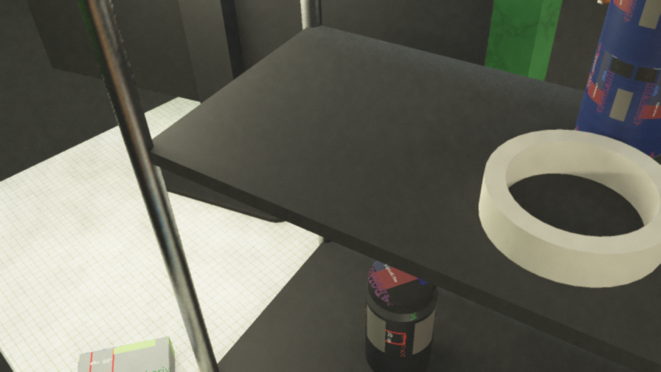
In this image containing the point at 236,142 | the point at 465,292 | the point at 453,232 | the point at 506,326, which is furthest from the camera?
the point at 506,326

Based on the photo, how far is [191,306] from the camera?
48.9 centimetres

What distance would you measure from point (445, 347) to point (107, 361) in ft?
1.05

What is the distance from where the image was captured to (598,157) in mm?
339

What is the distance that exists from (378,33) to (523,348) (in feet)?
1.11

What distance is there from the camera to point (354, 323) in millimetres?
602

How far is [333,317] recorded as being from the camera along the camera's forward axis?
60.9 cm

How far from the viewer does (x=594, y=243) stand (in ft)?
0.92

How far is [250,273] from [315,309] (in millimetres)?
97

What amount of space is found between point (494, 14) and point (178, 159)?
1.30 meters

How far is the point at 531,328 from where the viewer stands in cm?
58.9

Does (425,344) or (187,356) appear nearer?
(425,344)

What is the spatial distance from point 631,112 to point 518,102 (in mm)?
89

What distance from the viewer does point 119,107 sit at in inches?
14.21

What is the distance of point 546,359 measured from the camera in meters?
0.56

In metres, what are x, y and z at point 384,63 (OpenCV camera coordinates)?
(0.042, -0.095, 0.462)

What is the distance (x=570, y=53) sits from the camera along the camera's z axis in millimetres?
2613

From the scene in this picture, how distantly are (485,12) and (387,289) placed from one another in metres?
0.26

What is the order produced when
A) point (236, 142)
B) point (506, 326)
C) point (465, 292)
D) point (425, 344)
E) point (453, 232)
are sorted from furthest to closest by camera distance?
1. point (506, 326)
2. point (425, 344)
3. point (236, 142)
4. point (453, 232)
5. point (465, 292)

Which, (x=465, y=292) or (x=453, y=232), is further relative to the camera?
(x=453, y=232)

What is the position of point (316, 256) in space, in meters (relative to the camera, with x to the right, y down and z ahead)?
(-0.015, 0.079, 0.672)

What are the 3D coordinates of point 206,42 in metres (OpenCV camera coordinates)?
(-0.138, -0.160, 0.666)

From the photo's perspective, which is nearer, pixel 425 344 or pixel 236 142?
pixel 236 142
